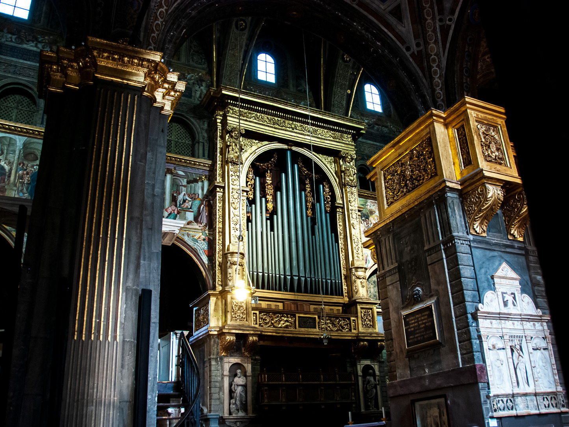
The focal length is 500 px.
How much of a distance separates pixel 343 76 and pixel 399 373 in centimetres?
1064

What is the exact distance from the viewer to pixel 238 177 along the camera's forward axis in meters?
13.3

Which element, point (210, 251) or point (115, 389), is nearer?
point (115, 389)

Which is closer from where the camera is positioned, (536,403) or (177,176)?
(536,403)

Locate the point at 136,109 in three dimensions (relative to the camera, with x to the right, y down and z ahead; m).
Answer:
(-2.06, -1.45, 6.92)

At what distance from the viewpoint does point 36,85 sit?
40.4 ft

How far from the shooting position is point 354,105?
56.8ft

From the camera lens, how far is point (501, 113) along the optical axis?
807 cm

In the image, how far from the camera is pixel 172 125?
559 inches

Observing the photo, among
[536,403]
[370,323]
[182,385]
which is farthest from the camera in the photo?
[370,323]

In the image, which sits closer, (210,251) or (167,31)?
(167,31)

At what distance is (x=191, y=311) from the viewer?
48.7ft

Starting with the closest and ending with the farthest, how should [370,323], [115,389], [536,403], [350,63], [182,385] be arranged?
[115,389], [536,403], [182,385], [370,323], [350,63]

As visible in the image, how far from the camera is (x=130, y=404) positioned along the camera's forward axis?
5.50 meters

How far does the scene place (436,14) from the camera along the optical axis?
10163mm

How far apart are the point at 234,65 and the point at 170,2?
6.29m

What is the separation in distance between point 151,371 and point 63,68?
4.32 m

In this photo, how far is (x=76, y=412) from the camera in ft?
16.8

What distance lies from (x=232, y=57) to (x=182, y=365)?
873 centimetres

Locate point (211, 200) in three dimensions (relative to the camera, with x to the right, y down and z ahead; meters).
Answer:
(-1.92, -0.34, 13.17)

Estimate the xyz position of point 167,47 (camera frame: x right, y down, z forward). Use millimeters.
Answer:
(-1938, -2742, 8212)

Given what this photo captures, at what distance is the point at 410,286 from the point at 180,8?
6.08 meters

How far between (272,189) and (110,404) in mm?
9362
